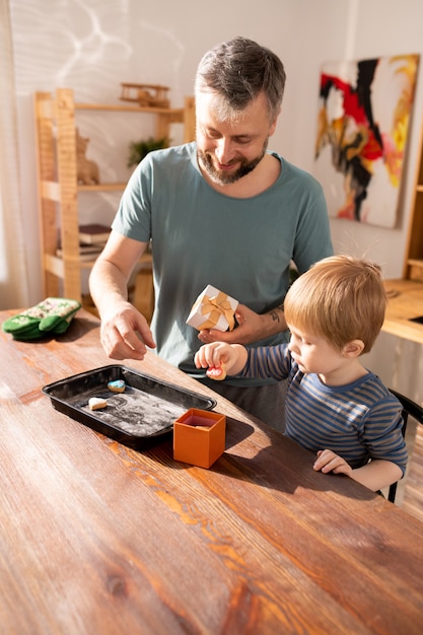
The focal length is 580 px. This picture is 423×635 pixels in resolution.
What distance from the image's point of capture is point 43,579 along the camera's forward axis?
2.84ft

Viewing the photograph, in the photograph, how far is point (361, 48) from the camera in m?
3.82

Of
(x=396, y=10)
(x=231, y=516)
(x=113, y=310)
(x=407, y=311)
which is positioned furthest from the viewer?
(x=396, y=10)

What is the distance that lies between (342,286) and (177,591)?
2.30 ft

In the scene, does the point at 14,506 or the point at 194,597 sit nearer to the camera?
the point at 194,597

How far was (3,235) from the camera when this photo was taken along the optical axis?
3.47m

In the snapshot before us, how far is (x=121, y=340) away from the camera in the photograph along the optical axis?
4.47 feet

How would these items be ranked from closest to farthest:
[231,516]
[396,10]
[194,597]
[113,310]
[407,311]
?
1. [194,597]
2. [231,516]
3. [113,310]
4. [407,311]
5. [396,10]

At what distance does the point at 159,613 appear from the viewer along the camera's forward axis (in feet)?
2.65

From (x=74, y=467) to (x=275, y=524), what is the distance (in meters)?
0.42

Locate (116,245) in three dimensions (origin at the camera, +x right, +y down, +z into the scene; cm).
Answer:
(-29, -21, 174)

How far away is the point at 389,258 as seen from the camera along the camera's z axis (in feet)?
13.0

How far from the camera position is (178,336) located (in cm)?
175

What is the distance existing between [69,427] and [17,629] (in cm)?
56

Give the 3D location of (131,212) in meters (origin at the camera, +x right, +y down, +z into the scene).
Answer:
(-0.24, -0.31, 1.71)

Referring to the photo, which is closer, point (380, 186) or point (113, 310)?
point (113, 310)

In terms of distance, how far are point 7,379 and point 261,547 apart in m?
0.89

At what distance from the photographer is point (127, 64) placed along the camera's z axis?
146 inches

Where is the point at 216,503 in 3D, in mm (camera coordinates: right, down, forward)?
(9, 341, 1062)

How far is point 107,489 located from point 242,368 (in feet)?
1.75

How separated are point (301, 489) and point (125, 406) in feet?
1.65

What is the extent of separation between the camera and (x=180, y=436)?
1.18m
